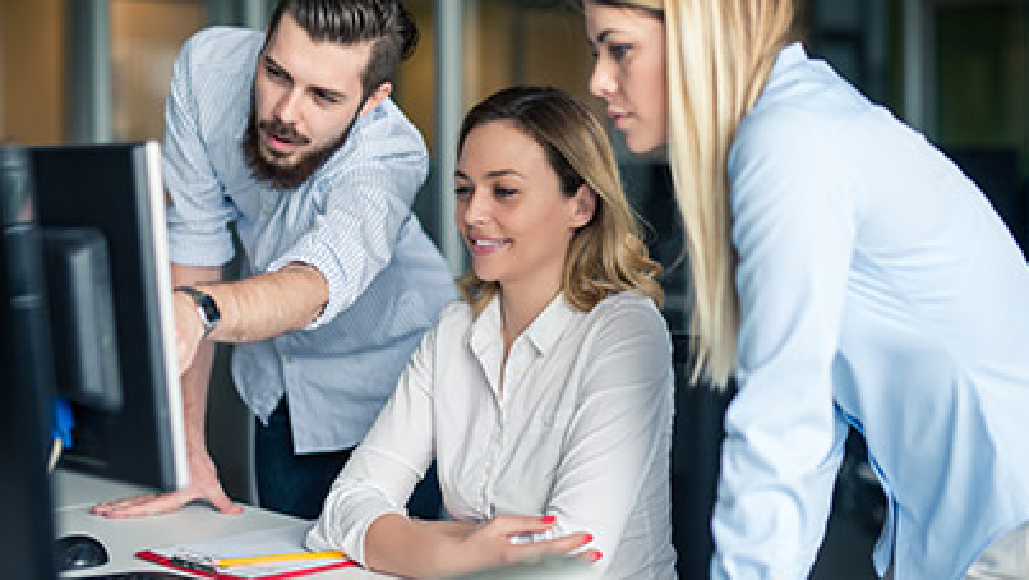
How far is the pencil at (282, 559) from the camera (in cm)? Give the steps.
Edges: (216, 561), (347, 557)
True span across the line of sight ≈ 14.3 cm
Apparent span = sqrt((347 - 216)^2 + (561 - 557)^2) = 131 px
Focal length ≈ 2440 px
Depth = focal length * true span / apparent span = 2440 * 14.3 / 131 = 266.4 cm
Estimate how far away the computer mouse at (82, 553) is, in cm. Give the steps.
Edges: (55, 553), (108, 553)
True span across the line of sight ≈ 5.7 cm
Apparent span = 108 - 55 = 53 px
Depth = focal length * true span / apparent span = 2440 * 5.7 / 53 = 262.4 cm
